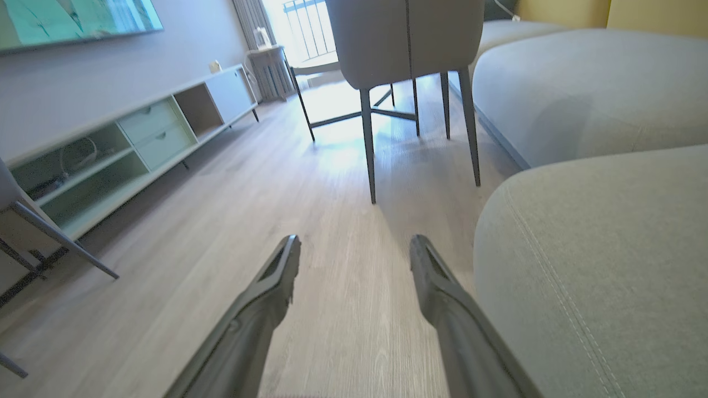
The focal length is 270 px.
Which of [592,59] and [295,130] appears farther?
[295,130]

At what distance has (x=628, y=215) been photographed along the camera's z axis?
0.892ft

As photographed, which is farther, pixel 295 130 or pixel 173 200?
pixel 295 130

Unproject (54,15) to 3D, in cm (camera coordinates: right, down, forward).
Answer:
(-167.7, -103.1, 140.2)

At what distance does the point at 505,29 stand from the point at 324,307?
1.637 m

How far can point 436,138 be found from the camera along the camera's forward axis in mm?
1359

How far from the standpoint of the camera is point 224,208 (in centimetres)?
132.5

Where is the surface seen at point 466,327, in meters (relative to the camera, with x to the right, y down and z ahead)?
(0.027, 0.031, 0.067)

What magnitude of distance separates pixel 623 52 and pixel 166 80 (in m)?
2.682

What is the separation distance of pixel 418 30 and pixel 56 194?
166.4cm

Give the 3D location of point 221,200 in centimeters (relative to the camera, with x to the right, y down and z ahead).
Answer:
(-68.2, 1.0, 140.0)

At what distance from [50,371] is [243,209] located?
79.3cm

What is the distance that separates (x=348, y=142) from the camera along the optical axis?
162.8cm

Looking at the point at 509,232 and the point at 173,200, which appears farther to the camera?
the point at 173,200

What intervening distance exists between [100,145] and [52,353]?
1083 millimetres

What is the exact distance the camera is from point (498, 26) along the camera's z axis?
1.593m

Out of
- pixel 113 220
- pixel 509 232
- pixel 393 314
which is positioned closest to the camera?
pixel 509 232

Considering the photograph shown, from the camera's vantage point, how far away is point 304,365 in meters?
0.592

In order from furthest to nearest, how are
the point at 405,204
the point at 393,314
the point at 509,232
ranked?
the point at 405,204
the point at 393,314
the point at 509,232

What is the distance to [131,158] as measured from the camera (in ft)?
4.810

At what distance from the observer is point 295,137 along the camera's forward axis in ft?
6.467

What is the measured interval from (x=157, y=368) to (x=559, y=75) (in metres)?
1.273

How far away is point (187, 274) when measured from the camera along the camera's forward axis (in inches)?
38.18
